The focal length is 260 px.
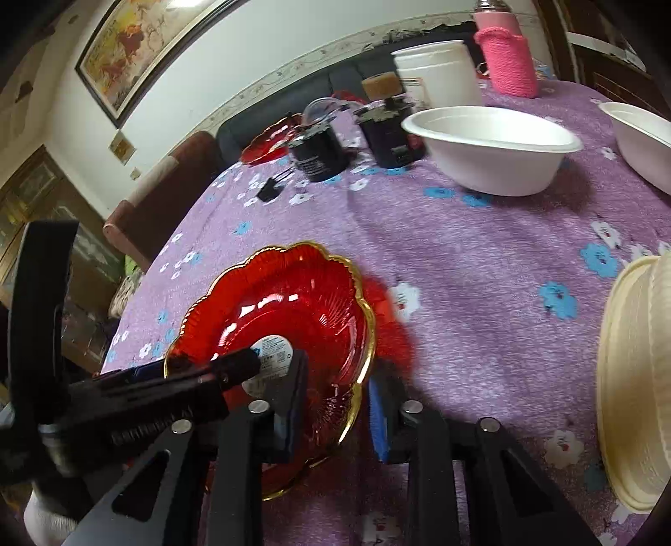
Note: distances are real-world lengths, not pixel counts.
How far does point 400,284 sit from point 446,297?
2.8cm

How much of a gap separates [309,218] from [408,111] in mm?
141

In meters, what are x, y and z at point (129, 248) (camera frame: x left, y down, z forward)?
(1.041, -0.213, 1.015)

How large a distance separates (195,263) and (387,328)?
28.2 cm

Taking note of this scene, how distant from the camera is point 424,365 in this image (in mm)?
114

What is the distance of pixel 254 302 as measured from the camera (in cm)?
19.0

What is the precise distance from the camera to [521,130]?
0.448ft

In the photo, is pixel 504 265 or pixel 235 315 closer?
pixel 504 265

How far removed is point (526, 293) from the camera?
105 millimetres

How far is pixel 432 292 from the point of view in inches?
5.26

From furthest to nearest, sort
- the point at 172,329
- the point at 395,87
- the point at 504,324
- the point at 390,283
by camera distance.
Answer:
the point at 172,329
the point at 395,87
the point at 390,283
the point at 504,324

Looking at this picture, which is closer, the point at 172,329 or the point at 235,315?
the point at 235,315

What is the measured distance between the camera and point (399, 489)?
0.084 meters

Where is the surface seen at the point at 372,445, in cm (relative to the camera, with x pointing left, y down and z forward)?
(-1.9, 7.2, 10.2)

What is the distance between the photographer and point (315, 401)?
122 mm

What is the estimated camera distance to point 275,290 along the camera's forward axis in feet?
0.604

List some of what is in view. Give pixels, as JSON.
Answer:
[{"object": "stacked plates", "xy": [633, 370]}]

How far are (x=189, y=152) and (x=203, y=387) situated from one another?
5.703 ft
